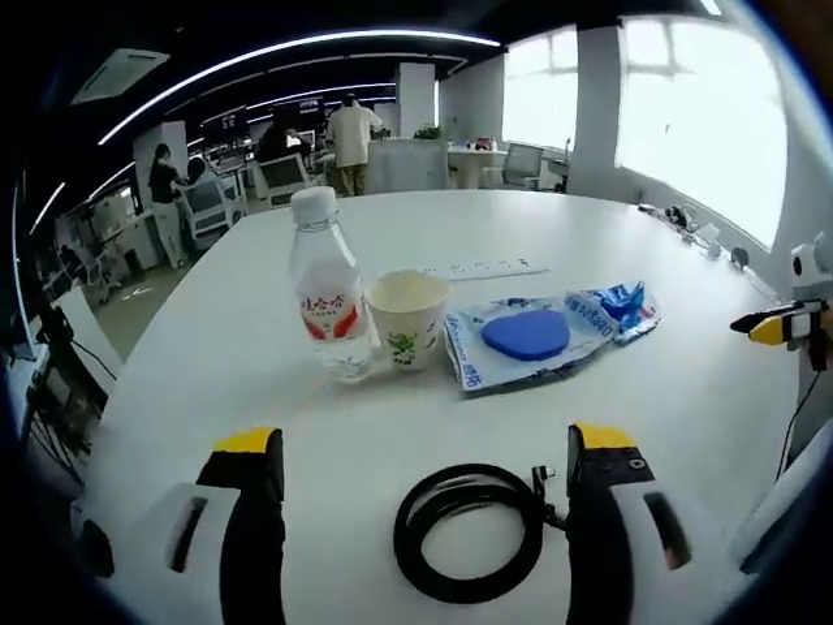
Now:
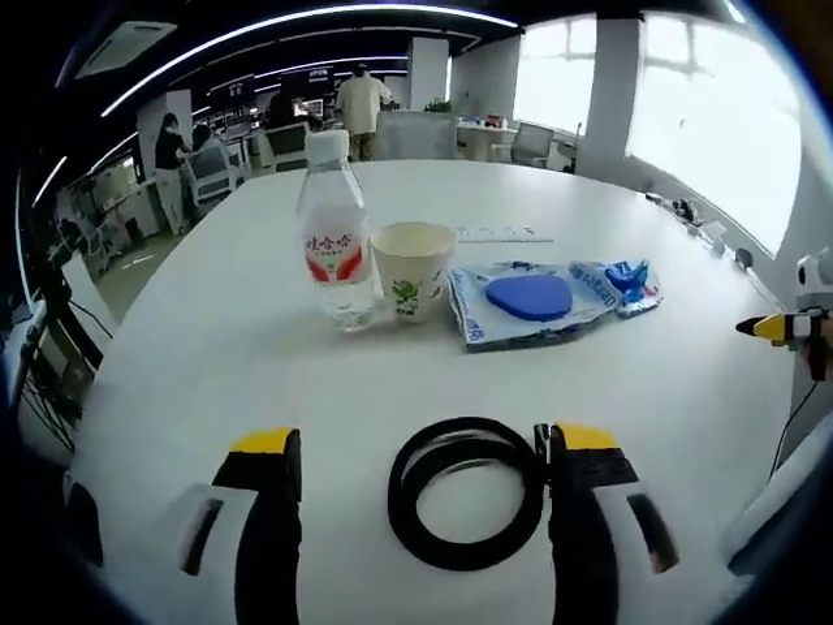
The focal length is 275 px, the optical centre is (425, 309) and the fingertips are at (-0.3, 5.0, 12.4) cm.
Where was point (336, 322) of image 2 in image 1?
[335, 374]
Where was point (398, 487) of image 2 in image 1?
[403, 529]
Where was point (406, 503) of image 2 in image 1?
[412, 546]
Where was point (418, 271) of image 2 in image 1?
[412, 324]
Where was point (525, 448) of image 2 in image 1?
[524, 489]
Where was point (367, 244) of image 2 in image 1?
[361, 301]
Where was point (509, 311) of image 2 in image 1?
[506, 353]
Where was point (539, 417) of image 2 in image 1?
[537, 458]
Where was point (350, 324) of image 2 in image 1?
[350, 375]
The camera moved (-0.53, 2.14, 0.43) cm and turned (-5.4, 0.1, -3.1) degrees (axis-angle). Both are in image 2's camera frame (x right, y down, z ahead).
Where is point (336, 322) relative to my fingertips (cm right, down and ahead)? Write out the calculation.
In image 1: (335, 374)
Lens distortion: too large to triangulate
Estimated depth ≈ 24.6 cm
Right of the camera ≈ -8.3 cm
Down from the camera ≈ 1.2 cm
Offset = (right, down, depth) - fingertips = (-8.3, 1.2, 24.6) - (-0.3, 5.0, 12.4) = (-8.0, -3.8, 12.2) cm
Is that point where the fingertips would close? no
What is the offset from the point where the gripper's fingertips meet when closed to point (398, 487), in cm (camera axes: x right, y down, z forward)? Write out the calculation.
In image 1: (403, 529)
Lens distortion: too large to triangulate
Estimated depth ≈ 14.8 cm
Right of the camera ≈ -1.7 cm
Down from the camera ≈ 11.3 cm
Offset = (right, down, depth) - fingertips = (-1.7, 11.3, 14.8) - (-0.3, 5.0, 12.4) = (-1.4, 6.3, 2.4) cm
Is that point where the fingertips would close? no
